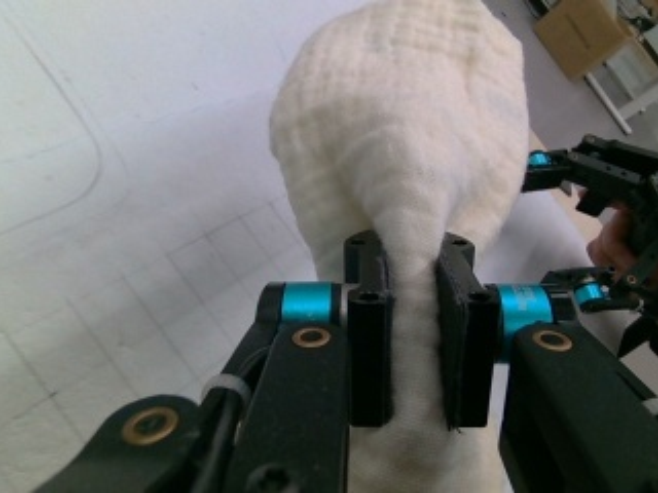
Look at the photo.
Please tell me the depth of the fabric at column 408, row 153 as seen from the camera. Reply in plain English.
0.096 metres.
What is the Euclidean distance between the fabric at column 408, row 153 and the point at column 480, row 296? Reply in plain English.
Estimated: 0.037 metres.
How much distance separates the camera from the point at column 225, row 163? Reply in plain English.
Somewhere near 0.222 metres.
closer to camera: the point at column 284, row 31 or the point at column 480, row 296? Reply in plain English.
I'd say the point at column 480, row 296.
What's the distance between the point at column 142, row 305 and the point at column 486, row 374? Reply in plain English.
Looks like 0.138 metres.
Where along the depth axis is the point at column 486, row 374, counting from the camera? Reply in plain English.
I'd say 0.075 metres.
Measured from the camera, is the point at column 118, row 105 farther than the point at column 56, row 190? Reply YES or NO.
YES
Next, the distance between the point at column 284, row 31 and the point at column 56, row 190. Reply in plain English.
0.182 metres or so.
